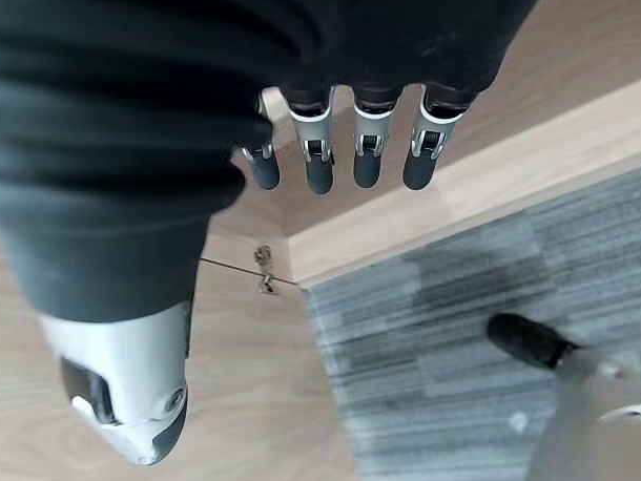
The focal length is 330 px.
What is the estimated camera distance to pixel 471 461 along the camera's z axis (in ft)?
1.808

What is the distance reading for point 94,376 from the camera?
0.207 feet

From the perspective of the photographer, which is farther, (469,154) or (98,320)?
(469,154)

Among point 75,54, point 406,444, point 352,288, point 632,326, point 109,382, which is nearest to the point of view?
point 75,54

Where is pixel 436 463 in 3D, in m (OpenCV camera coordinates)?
(0.203, 0.392, 0.574)

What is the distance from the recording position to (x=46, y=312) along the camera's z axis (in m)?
0.058

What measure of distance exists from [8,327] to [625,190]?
832 mm

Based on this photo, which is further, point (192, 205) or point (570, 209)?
point (570, 209)

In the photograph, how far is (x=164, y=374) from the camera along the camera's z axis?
2.83 inches

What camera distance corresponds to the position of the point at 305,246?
72.6cm

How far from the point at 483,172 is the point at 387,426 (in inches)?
19.58

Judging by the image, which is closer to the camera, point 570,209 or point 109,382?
point 109,382

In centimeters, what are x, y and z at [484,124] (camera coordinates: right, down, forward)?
(28.6, -20.2, 60.9)

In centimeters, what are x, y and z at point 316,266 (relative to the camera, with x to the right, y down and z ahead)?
(-0.9, 5.6, 70.3)

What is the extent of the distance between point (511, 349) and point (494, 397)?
3.41 inches

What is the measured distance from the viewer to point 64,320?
0.191 ft

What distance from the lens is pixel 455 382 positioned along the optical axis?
0.591m

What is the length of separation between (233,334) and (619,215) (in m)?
0.647

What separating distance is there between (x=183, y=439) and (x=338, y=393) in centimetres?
33.5

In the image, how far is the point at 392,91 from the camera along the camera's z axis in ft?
0.388

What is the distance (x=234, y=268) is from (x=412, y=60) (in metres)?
0.514

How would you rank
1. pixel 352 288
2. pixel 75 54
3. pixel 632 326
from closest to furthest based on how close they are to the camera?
1. pixel 75 54
2. pixel 632 326
3. pixel 352 288

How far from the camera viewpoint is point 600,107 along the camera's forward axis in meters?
0.534
